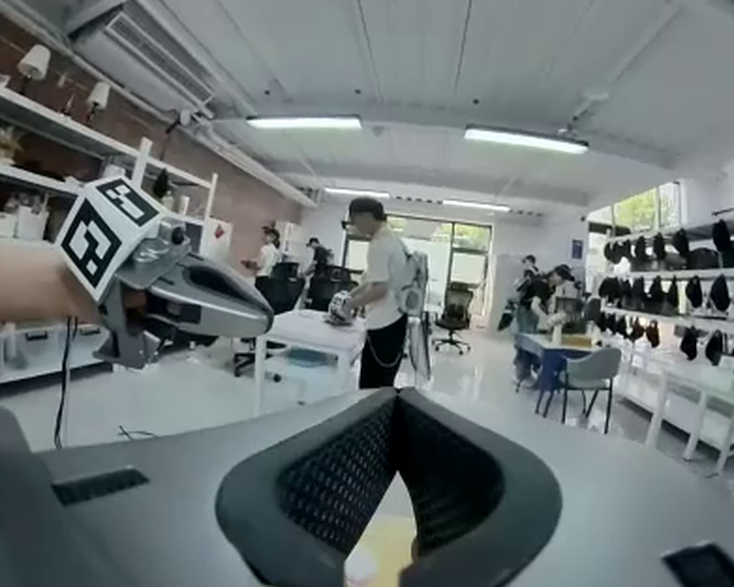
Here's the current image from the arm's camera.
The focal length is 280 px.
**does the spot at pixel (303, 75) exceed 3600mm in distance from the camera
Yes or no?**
No.

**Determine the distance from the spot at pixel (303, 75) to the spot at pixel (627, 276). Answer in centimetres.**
391.8cm.

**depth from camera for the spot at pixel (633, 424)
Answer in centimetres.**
186.3cm.

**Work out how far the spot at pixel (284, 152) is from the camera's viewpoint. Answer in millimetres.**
4163mm.

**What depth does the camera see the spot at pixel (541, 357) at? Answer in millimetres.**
2257mm.

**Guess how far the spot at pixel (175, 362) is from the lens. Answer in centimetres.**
267.0cm.

